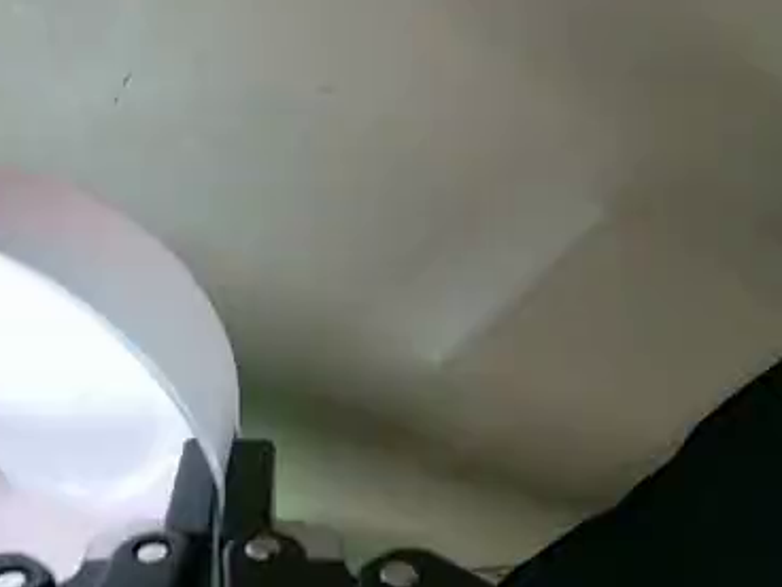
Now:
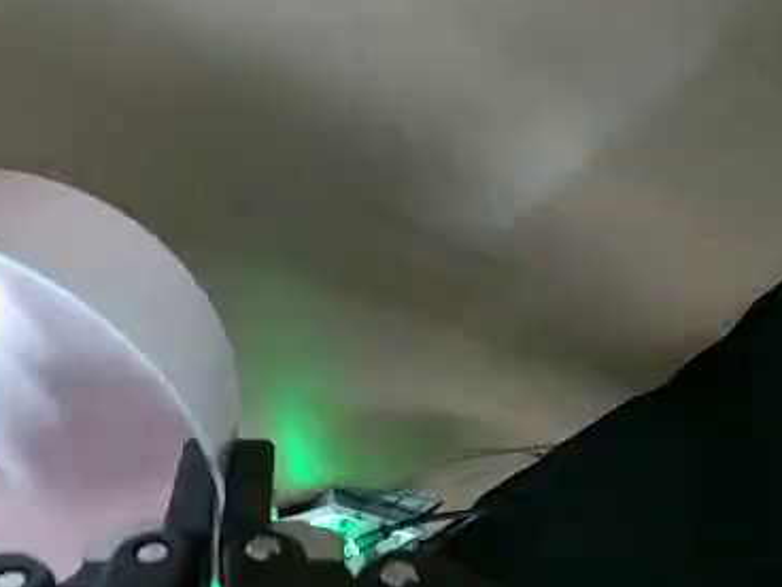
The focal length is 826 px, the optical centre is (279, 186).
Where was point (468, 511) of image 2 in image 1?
out of view
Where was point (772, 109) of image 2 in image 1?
[670, 262]
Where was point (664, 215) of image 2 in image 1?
[584, 355]
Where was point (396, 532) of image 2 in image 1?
out of view
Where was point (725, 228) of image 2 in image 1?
[646, 366]
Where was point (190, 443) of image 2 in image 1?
on the gripper
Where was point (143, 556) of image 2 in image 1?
on the gripper
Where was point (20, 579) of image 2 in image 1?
on the gripper
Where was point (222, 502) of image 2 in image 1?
on the gripper
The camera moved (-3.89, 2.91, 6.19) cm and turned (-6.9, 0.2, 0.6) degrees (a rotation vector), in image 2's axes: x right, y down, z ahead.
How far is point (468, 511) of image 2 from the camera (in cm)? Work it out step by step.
In image 1: out of view, so can't triangulate
Estimated depth ≈ 84.1 cm
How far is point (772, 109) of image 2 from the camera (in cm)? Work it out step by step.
In image 1: (670, 262)
Lens distortion: small
Corrected for the turn = (670, 262) rotated by (6.9, -0.2, -0.6) degrees = (665, 158)
Shift in x = 665 − 772 = -107 px
Pixels from centre = 665 − 279 = 386 px
Depth = (focal length × move right − pixels from centre × move ahead) ÷ shift = (826 × (-3.89) − 386 × 6.19) ÷ (-107) = (-3213.14 − 2389.34) ÷ (-107) = -5602.48 ÷ (-107) = 52.4 cm
